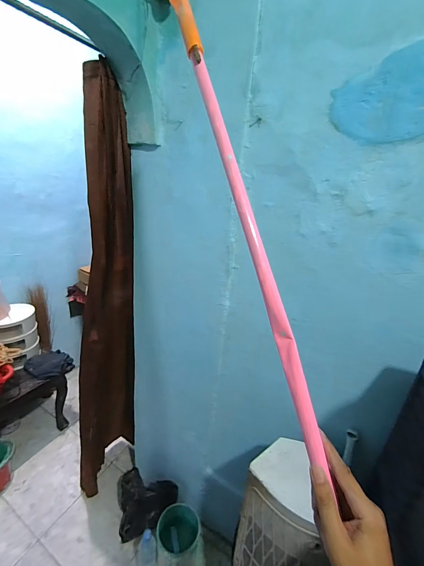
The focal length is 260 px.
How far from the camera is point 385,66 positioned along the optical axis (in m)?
0.540

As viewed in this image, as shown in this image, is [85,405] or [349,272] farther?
[85,405]

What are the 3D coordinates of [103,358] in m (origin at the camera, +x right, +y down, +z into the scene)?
(-0.452, 0.303, 1.139)

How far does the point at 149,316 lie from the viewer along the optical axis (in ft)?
3.672

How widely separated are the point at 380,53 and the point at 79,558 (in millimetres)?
2051

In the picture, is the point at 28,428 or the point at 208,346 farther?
the point at 28,428

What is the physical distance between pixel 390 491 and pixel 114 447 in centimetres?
153.8

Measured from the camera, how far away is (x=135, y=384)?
128.7 centimetres

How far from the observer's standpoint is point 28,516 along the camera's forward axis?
1381 mm

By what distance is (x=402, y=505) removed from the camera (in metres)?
0.591

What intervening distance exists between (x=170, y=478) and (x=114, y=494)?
0.365 meters

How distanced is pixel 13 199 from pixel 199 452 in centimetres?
167.6

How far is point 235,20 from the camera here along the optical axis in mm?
632

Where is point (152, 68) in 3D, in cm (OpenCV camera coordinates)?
(-18.2, -66.3, 75.6)

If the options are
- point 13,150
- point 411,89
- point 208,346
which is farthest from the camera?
point 13,150

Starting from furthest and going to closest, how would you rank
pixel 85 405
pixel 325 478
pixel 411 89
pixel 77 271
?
pixel 77 271 > pixel 85 405 > pixel 411 89 > pixel 325 478

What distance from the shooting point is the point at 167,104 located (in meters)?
0.815

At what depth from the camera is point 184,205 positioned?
903 mm

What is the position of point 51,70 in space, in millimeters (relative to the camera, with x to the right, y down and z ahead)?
(-978, -1301, 1507)

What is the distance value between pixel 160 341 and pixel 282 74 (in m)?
1.005

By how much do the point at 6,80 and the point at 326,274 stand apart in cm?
194.2

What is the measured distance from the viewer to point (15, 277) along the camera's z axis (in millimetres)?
1671

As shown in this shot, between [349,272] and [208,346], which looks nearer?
[349,272]
